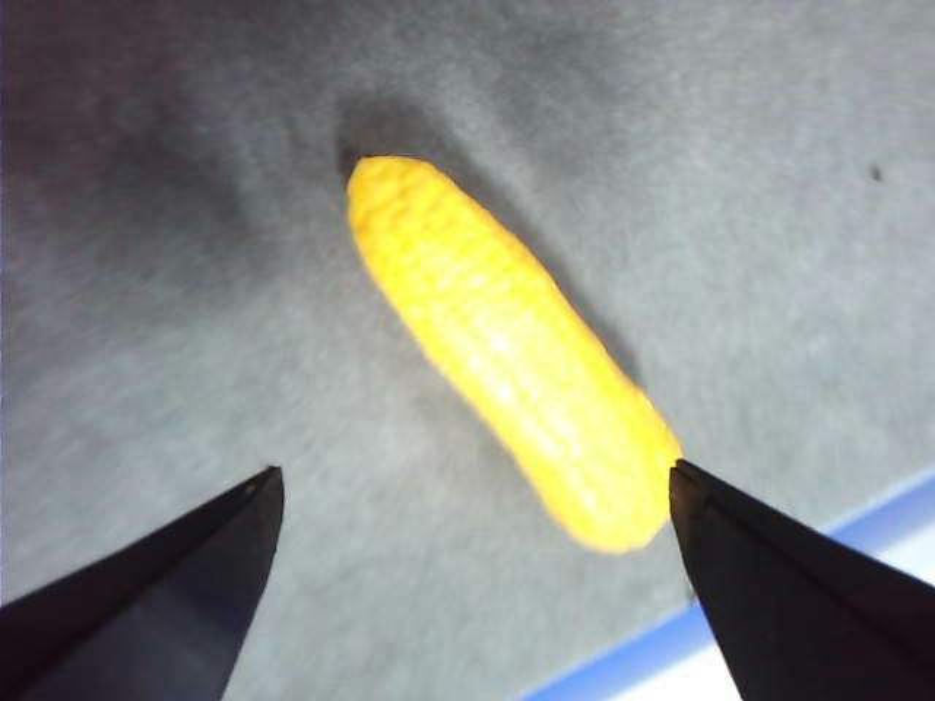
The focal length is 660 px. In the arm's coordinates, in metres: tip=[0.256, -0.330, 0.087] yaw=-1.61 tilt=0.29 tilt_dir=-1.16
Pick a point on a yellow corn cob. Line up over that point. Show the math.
Yellow corn cob: pixel (475, 298)
Spot straight below the gripper: (415, 385)
Offset right in the picture ~ 0.010 m
Offset up in the picture ~ 0.032 m
Picture right, in the arm's axes = (cos(yaw), sin(yaw)) = (cos(-1.61), sin(-1.61)) = (-0.039, -0.999)
Picture up, in the arm's axes = (-sin(yaw), cos(yaw)) = (0.999, -0.039)
Move = offset right * picture right + offset up * picture up = 0.010 * (-0.039, -0.999) + 0.032 * (0.999, -0.039) = (0.032, -0.011) m
Goal = tip + move = (0.256, -0.330) + (0.032, -0.011) = (0.288, -0.341) m
Length of the move = sqrt(0.032**2 + (-0.011)**2) = 0.034 m
Lined up to begin with (within 0.02 m)? 0.034 >= 0.02, so no
